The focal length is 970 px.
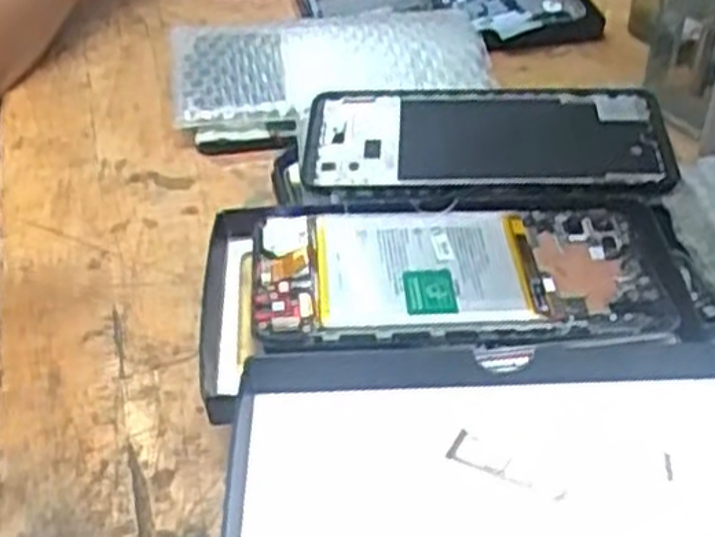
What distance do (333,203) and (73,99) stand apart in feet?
0.610

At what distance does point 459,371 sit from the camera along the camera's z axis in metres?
0.321

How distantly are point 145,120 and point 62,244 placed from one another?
9.8 cm

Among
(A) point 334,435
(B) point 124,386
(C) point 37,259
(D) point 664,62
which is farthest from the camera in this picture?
(D) point 664,62

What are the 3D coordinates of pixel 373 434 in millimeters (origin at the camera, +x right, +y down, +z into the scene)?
(6, 58, 339)

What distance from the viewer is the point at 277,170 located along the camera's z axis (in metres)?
0.460

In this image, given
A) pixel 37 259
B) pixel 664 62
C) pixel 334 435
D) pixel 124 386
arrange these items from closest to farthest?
1. pixel 334 435
2. pixel 124 386
3. pixel 37 259
4. pixel 664 62

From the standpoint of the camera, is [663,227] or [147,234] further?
[147,234]

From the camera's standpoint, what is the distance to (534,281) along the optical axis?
0.366 metres

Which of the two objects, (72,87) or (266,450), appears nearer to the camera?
(266,450)

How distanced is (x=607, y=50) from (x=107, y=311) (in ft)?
1.011

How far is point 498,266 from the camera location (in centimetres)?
37.1

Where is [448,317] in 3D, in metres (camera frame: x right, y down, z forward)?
(0.033, 0.018, 0.351)

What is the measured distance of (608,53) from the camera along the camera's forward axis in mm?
536

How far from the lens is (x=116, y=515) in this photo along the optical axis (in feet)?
1.091

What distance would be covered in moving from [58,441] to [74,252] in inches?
3.90

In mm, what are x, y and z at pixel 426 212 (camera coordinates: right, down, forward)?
(28, -23, 394)

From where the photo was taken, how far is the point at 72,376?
37.6 centimetres

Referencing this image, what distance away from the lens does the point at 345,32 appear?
0.496 metres

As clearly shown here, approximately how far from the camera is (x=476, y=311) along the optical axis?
35.5 cm

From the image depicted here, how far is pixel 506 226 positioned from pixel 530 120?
2.70 inches

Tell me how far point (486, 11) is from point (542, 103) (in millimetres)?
125

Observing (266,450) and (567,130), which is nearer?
(266,450)
